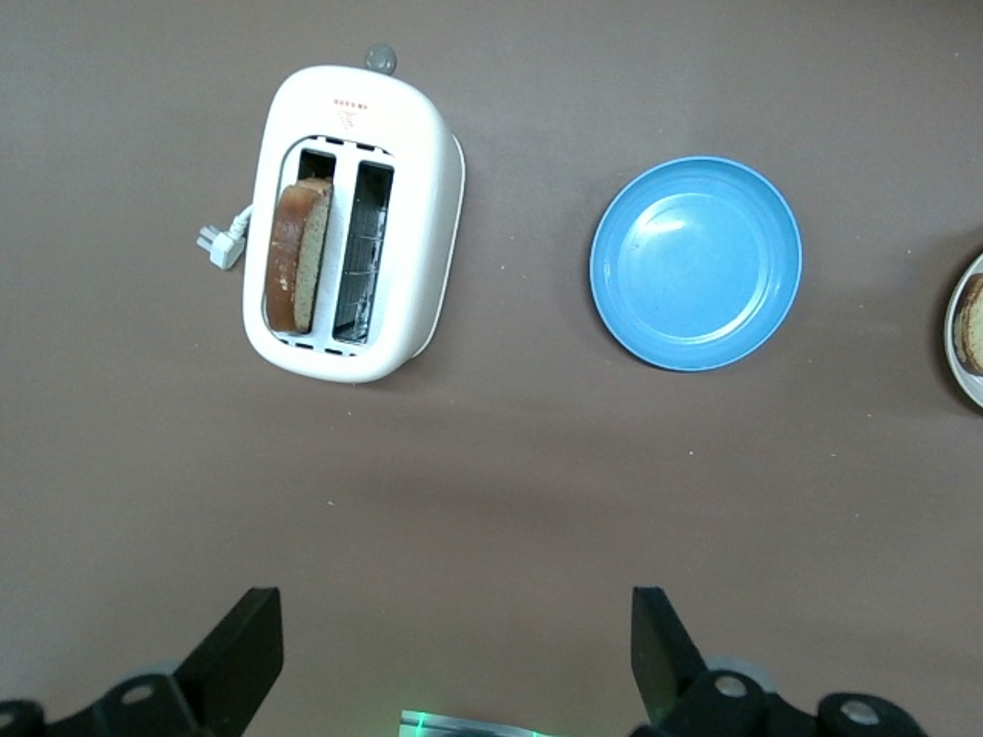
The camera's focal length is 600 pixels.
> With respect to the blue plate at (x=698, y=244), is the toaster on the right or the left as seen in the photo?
left
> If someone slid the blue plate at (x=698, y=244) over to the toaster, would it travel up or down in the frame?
up
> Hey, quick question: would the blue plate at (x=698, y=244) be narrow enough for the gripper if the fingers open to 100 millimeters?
no
